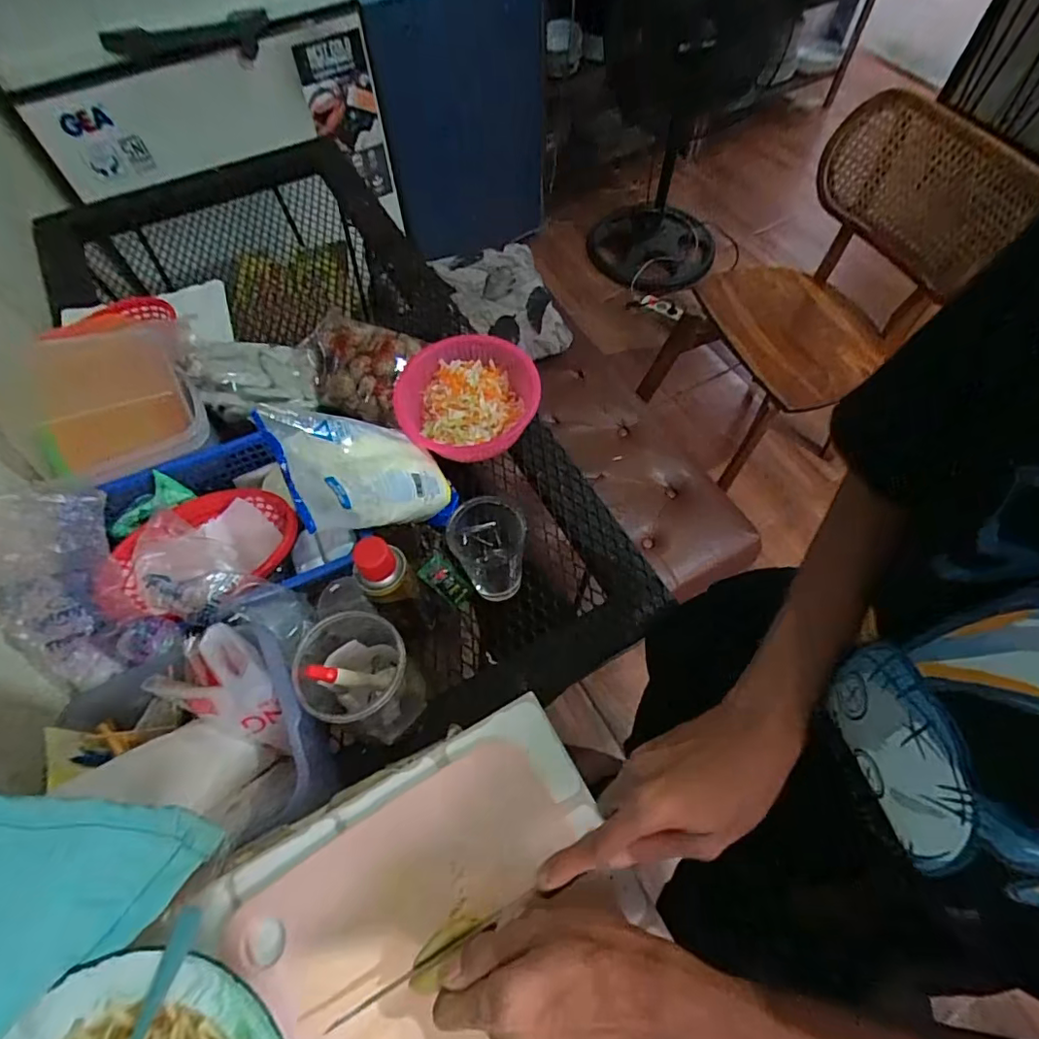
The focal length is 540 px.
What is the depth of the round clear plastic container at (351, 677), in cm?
53.4
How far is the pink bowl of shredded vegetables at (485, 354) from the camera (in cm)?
73.6
